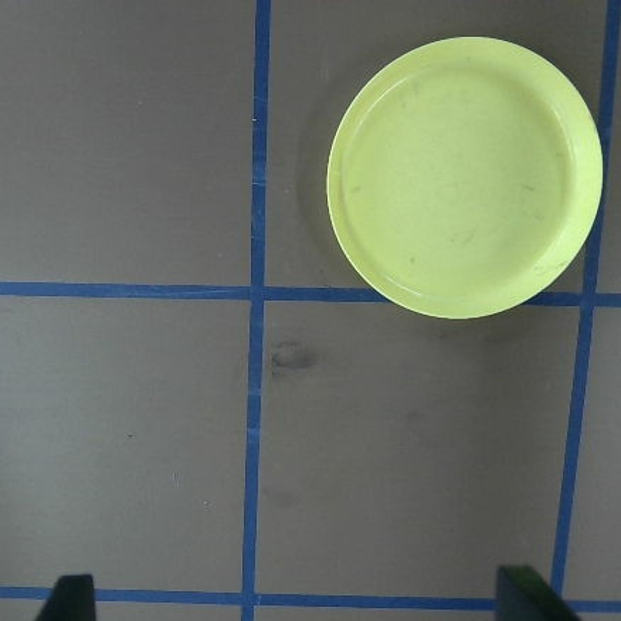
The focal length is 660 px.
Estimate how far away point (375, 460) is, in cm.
49.4
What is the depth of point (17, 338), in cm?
48.3
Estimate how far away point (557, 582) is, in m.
0.507
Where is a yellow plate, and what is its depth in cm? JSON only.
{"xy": [465, 176], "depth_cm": 45.6}
